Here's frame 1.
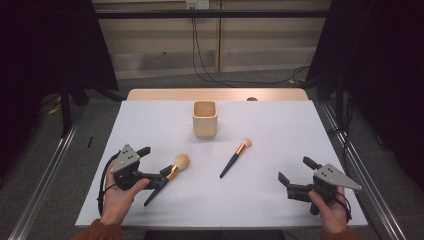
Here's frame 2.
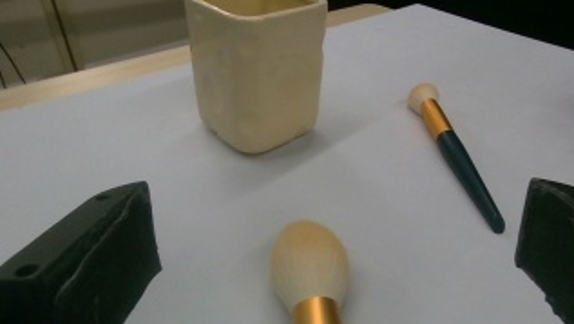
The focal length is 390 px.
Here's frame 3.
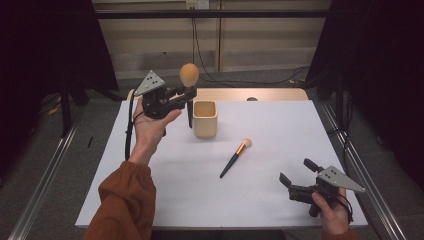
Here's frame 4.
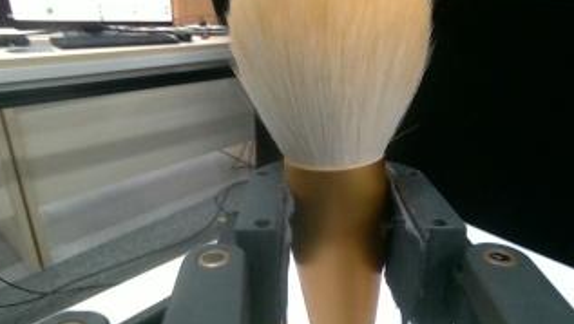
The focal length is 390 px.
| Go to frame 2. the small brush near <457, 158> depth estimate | 11.6 inches. |
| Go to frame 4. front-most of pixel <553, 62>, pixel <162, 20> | Pixel <553, 62>. |
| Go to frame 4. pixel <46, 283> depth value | 53.4 inches. |
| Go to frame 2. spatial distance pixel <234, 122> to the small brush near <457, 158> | 6.7 inches. |
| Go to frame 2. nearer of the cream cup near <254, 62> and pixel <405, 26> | The cream cup near <254, 62>. |
